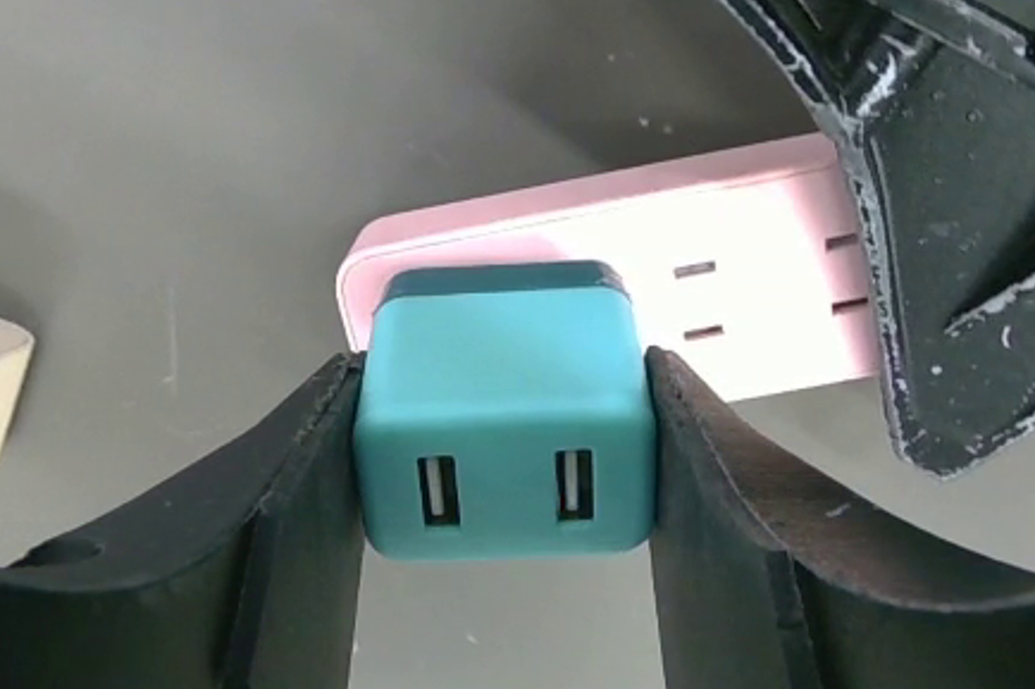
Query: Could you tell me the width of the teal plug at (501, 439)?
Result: 3.8 centimetres
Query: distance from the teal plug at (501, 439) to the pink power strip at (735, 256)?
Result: 6.7 centimetres
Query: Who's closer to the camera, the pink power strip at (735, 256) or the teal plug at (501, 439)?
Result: the teal plug
